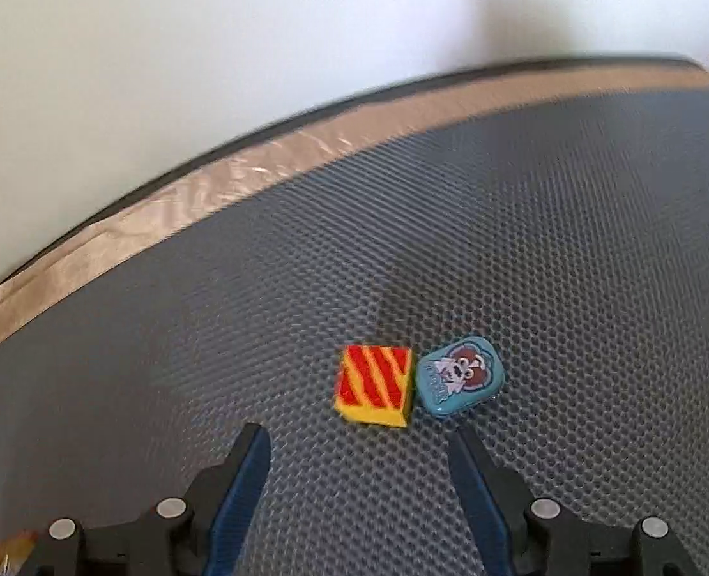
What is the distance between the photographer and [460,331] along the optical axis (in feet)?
0.715

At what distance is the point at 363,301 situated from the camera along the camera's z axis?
0.243 meters

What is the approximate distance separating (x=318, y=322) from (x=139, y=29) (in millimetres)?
299

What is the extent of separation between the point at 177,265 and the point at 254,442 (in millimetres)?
239

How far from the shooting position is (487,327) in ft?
0.703

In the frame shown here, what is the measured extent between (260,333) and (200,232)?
0.394ft

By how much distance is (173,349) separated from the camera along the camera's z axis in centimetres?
25.4

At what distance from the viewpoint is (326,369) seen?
0.224 metres

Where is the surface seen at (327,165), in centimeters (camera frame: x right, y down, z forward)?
(-2.2, -10.3, 31.8)

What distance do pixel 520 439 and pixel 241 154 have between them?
0.327 meters

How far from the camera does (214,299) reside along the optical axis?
270mm

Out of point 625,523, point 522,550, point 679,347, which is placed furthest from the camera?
point 679,347

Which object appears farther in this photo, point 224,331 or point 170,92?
point 170,92

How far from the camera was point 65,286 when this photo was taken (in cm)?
32.2

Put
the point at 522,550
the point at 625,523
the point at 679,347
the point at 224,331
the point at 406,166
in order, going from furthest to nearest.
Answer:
the point at 406,166
the point at 224,331
the point at 679,347
the point at 625,523
the point at 522,550

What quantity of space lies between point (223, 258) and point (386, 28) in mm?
276

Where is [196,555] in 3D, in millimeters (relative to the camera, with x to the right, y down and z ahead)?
(-32, 52, 59)

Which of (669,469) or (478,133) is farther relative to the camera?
(478,133)

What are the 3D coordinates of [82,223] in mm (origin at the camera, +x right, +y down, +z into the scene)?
(-318, -83, 377)

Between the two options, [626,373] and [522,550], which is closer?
[522,550]

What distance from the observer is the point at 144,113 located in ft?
1.046

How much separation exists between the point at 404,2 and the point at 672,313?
0.354m

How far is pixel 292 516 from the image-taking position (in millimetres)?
181
